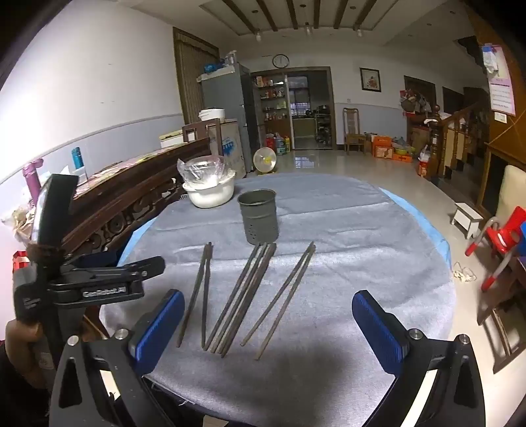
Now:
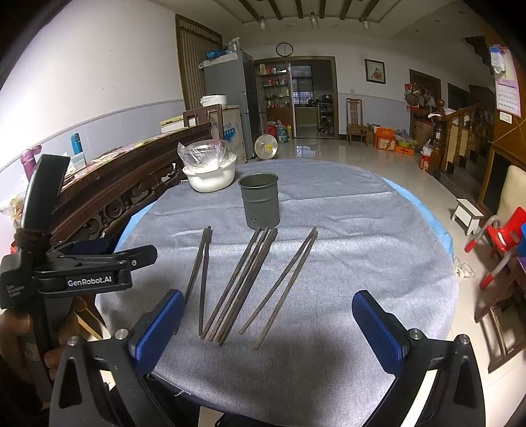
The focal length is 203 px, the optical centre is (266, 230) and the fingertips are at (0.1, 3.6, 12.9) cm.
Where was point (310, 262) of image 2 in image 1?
[308, 275]
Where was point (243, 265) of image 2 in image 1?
[244, 280]
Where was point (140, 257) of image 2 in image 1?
[150, 268]
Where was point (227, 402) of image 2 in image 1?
[230, 410]
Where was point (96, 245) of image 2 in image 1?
[104, 258]
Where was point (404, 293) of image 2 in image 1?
[401, 302]
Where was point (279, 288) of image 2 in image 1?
[278, 301]
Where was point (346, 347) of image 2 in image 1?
[345, 356]
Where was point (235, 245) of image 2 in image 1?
[236, 260]
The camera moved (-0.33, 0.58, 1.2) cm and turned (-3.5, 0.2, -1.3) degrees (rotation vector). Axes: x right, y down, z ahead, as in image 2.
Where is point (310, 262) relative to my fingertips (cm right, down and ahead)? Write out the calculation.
Same point in image 1: (308, 275)
Lens distortion: small
With the camera's turn undone = (308, 275) rotated by (3.5, -0.2, 1.3) degrees = (306, 263)
Shift in x = 306 - 310 = -4 px, too small to triangulate
Estimated depth ~ 34.5 cm
Right of the camera ~ 7.7 cm
Down from the camera ~ 5.5 cm
From the fingertips = (right, down, depth) - fingertips = (7.7, 5.5, 34.5) - (0.1, 3.6, 12.9) = (7.6, 1.9, 21.6) cm
Between the fingers? no
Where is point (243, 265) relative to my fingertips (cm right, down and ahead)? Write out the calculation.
Same point in image 1: (244, 280)
Lens distortion: small
With the camera's turn undone = (244, 280) rotated by (3.5, -0.2, 1.3) degrees = (243, 267)
Shift in y = 267 - 265 = 2 px, too small to triangulate
Estimated depth ~ 34.9 cm
Right of the camera ~ -4.0 cm
Down from the camera ~ 6.2 cm
From the fingertips = (right, down, depth) - fingertips = (-4.0, 6.2, 34.9) - (0.1, 3.6, 12.9) = (-4.1, 2.6, 22.0) cm
Between the fingers? no
